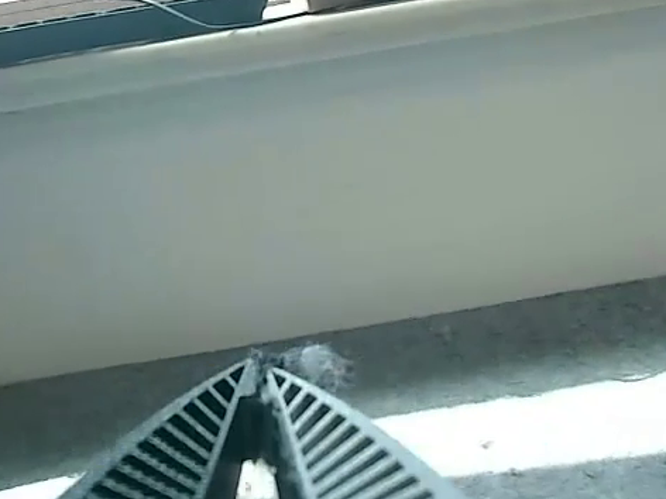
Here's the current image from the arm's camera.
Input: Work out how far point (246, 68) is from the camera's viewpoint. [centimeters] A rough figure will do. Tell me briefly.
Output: 47 cm, roughly.
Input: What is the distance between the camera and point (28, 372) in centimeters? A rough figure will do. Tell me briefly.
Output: 56 cm.
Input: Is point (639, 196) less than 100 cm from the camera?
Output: yep
